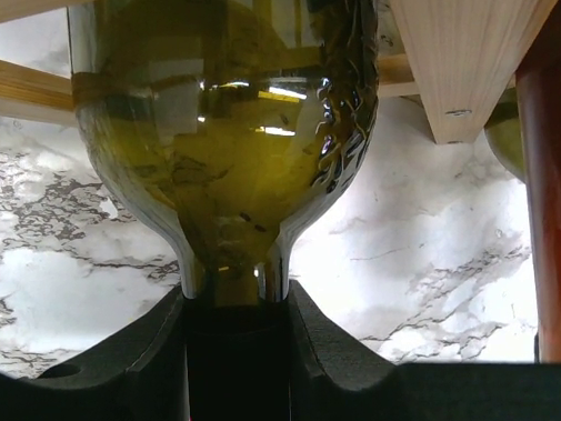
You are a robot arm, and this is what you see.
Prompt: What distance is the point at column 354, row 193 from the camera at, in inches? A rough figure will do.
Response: Approx. 9 inches.

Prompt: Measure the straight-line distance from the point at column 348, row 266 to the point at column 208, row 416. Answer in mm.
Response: Approx. 134 millimetres.

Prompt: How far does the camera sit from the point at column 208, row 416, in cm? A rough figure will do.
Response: Approx. 11 centimetres.

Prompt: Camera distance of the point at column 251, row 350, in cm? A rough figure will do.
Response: Approx. 10 centimetres.

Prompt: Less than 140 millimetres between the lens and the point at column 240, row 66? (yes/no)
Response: Yes.

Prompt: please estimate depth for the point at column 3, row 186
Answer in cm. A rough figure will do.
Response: Approx. 16 centimetres.

